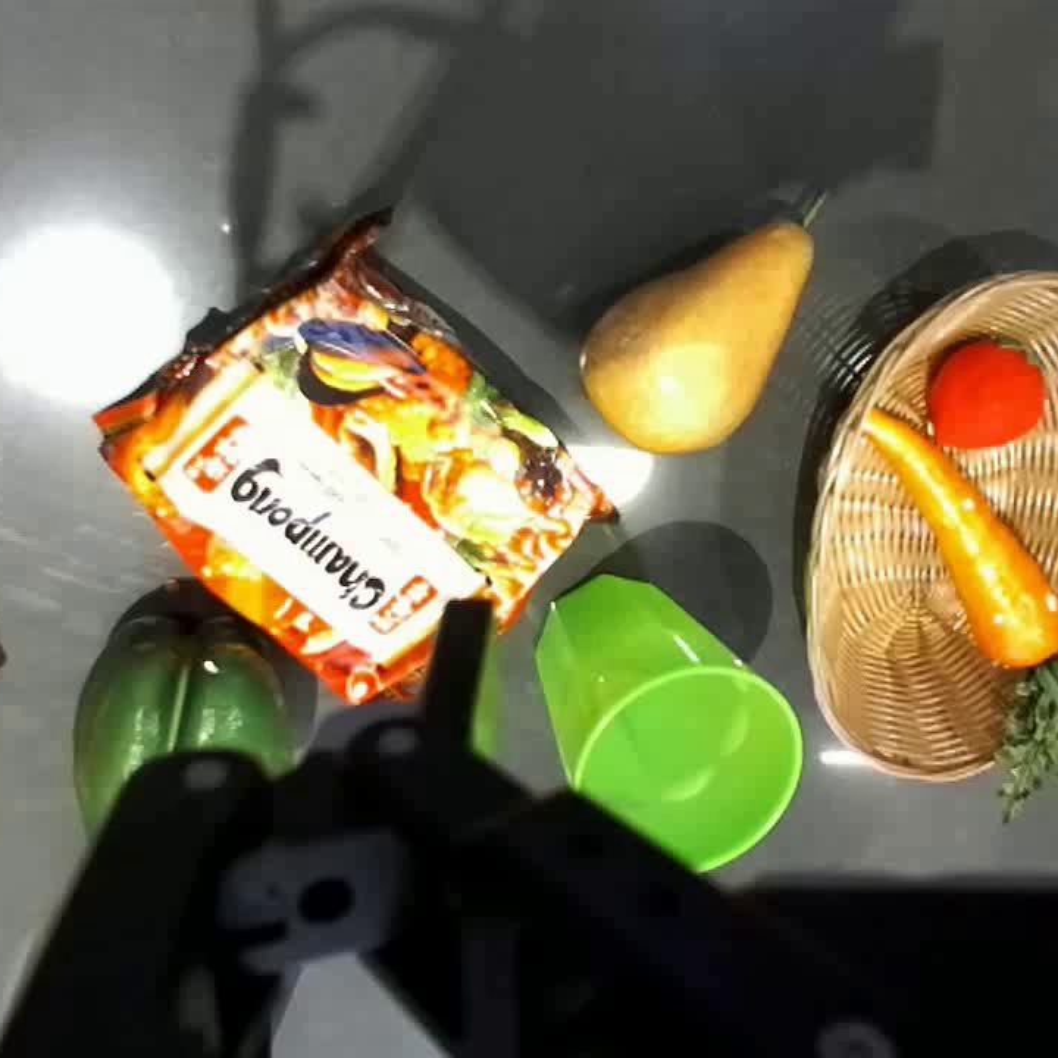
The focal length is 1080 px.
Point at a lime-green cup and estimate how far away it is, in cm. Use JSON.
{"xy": [620, 656], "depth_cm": 39.9}
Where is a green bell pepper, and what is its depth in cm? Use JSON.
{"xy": [141, 704], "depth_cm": 37.1}
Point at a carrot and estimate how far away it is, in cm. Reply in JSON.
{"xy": [964, 544], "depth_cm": 47.0}
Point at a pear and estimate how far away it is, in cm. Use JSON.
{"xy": [695, 346], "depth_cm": 38.3}
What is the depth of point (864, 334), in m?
0.465
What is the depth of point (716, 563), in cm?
48.5
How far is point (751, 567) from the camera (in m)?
0.491
